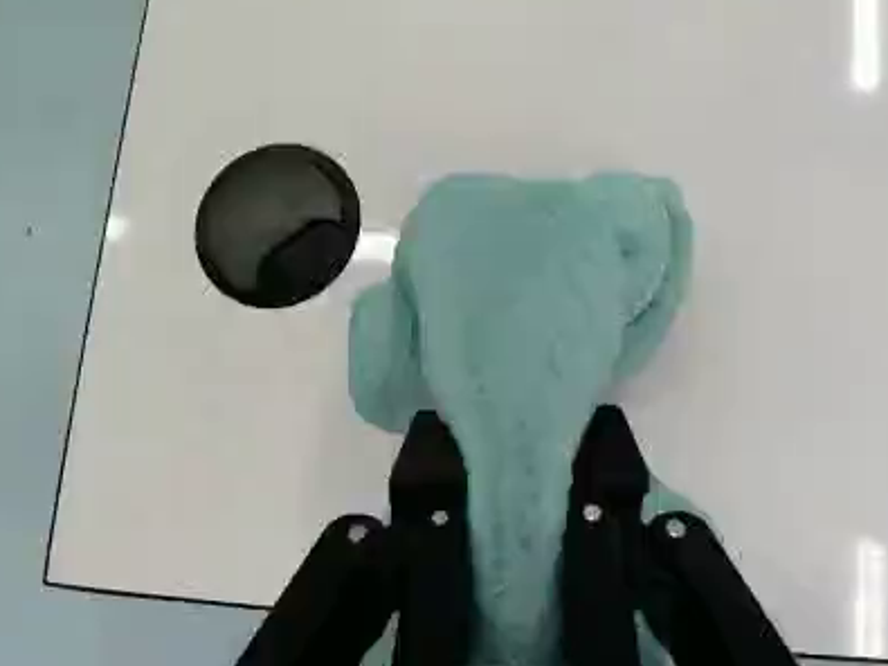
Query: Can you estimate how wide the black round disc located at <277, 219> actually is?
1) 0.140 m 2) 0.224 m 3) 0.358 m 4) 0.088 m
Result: 4
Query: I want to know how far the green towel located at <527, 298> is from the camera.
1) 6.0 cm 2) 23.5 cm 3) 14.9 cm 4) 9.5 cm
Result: 3
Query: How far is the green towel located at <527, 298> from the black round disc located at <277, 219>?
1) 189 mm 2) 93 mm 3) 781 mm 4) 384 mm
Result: 1
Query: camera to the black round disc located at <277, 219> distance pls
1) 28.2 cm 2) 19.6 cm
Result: 1
